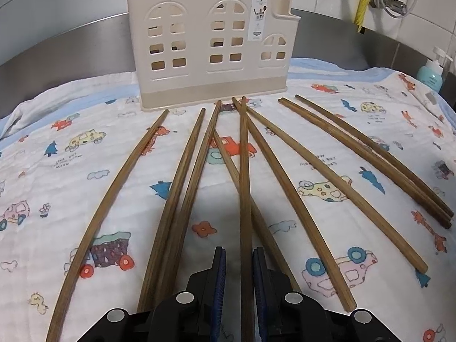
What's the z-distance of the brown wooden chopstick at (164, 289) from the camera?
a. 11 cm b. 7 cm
a. 11 cm
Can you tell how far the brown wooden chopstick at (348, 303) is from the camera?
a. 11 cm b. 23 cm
a. 11 cm
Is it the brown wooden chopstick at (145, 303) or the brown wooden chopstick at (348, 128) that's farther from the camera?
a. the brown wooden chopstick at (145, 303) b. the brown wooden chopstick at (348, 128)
b. the brown wooden chopstick at (348, 128)
